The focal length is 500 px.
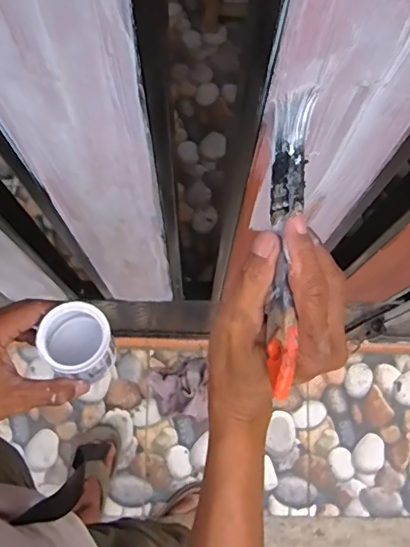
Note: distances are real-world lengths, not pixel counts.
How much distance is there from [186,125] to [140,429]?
847mm

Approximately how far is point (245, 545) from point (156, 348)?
3.182ft

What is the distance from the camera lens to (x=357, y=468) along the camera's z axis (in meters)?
1.287

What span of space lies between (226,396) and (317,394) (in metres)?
1.058

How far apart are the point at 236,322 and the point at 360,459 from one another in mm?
1155

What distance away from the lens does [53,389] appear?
40.1cm

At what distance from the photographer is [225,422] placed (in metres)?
0.317

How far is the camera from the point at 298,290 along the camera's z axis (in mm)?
270

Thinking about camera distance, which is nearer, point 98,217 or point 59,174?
point 59,174

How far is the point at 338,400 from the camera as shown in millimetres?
1299

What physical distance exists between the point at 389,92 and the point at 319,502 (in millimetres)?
1217

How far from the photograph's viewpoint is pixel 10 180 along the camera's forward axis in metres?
1.379

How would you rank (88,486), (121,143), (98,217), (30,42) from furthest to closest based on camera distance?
(88,486) → (98,217) → (121,143) → (30,42)

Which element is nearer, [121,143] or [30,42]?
[30,42]

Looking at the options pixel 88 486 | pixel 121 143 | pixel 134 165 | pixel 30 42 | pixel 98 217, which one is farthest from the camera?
pixel 88 486

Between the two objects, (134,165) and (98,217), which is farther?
(98,217)

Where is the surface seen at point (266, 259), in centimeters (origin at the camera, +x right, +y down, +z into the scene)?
(3.5, -0.9, 28.5)

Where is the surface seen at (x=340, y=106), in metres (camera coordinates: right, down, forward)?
(0.082, -0.101, 0.292)

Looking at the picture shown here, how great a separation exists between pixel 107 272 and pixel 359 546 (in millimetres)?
1016

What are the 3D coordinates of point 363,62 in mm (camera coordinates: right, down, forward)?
(84, -112, 256)

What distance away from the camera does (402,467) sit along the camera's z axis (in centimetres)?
129.1

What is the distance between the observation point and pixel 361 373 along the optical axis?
1311mm

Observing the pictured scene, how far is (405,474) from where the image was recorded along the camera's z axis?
1.293 metres
